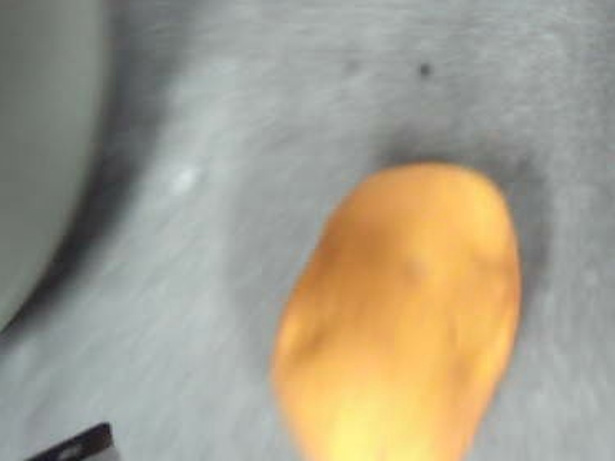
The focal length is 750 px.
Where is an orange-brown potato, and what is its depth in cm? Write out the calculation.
Position in the image: (398, 322)
Edge pixels: (293, 288), (496, 382)
Size in the image = √((496 - 293)² + (382 - 288)²) = 224 px
True size ≈ 6.0 cm
Depth = focal length × true size / size in the image = 750 × 6.0 / 224 = 20.1 cm
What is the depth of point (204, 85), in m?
0.26
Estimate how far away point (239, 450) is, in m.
0.25
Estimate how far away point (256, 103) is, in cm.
25.4
